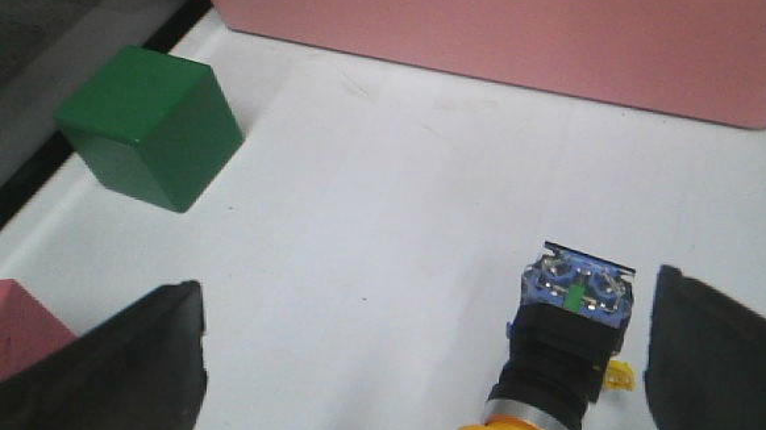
Query: Compared with the pink box at (689, 1), is the green cube at (150, 124) on the right or the left in the picture?
Result: left
Query: The green cube at (150, 124) remains still. In the picture, must the pink box at (689, 1) travel down or up to get to it?
Result: down
